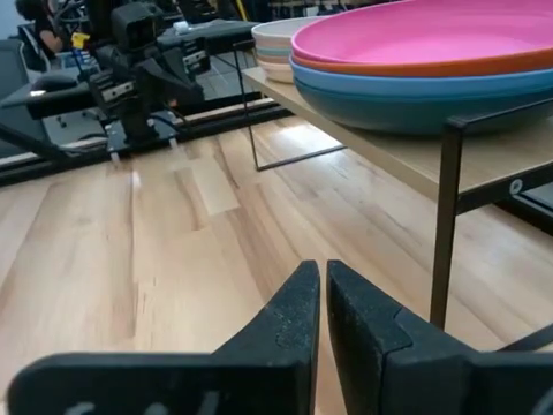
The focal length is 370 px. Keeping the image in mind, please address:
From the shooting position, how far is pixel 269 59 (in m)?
0.395

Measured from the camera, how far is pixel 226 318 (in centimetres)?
33.1

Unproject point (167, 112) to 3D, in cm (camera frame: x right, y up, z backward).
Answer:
(-21.7, 19.0, -75.7)

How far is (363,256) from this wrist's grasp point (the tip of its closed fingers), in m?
0.279

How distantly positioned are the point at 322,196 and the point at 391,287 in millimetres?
180

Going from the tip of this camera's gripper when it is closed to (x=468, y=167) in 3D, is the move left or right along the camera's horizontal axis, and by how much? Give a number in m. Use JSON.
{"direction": "right", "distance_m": 0.083}

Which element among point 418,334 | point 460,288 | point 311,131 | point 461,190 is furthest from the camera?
point 311,131

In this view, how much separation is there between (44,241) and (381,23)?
1.538 feet

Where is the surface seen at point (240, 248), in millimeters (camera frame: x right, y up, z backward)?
(-40, -45, -416)

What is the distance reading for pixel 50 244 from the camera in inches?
18.84

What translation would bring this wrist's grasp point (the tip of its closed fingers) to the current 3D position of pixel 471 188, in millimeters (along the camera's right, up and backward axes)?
(77, 28, -63)

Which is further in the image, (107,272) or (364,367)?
(107,272)

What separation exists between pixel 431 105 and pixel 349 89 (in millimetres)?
44

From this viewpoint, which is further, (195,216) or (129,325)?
(195,216)

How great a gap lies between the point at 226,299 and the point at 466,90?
0.866ft

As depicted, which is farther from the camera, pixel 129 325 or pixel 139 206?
pixel 139 206

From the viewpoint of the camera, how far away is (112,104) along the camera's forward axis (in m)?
0.534

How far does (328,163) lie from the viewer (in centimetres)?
56.9

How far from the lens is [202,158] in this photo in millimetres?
653

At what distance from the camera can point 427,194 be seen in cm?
18.7

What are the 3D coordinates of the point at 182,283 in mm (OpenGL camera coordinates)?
(-94, -76, -380)

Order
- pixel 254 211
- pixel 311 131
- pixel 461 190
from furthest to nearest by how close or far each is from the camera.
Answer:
pixel 311 131
pixel 254 211
pixel 461 190

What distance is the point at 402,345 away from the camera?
0.059 metres

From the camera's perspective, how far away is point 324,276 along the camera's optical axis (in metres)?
0.347

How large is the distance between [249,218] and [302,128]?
30.3 centimetres

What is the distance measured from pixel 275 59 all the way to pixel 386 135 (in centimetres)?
20.4

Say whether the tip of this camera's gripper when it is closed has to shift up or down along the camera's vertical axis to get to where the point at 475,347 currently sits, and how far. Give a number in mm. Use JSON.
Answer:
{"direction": "down", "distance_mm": 86}
